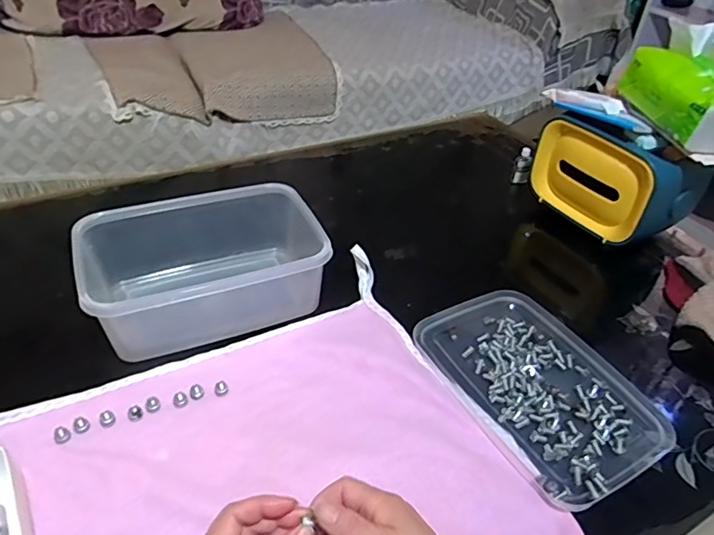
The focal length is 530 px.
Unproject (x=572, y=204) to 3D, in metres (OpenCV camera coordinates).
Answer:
(0.305, -0.088, 0.737)

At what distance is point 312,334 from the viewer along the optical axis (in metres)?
0.560

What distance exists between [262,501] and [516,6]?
1.981 m

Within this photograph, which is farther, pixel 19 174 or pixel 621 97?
pixel 19 174

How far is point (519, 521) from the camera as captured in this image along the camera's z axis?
415 millimetres

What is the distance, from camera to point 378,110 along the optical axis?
1503mm

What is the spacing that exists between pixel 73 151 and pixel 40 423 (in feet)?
2.783

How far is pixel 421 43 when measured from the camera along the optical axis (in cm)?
172.5

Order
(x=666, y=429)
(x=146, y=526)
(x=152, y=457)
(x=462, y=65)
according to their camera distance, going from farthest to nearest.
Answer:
1. (x=462, y=65)
2. (x=666, y=429)
3. (x=152, y=457)
4. (x=146, y=526)

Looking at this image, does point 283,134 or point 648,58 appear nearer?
point 648,58

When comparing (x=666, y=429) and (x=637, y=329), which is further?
(x=637, y=329)

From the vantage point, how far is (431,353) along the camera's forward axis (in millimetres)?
548

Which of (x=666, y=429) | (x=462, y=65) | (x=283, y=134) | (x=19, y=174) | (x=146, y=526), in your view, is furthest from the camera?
(x=462, y=65)

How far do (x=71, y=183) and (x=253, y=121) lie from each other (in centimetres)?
43.5

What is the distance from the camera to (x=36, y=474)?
43.0 centimetres

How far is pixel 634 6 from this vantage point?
224.5cm

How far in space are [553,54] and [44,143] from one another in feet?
5.173

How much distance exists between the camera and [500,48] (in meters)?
1.715

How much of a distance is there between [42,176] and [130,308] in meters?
0.833

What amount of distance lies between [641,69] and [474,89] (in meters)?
1.060

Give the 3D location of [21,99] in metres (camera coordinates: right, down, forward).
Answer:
(-0.663, -0.332, 1.077)

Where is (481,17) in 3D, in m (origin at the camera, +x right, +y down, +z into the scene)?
(0.475, -0.949, 2.006)

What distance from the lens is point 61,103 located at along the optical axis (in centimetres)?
112.4
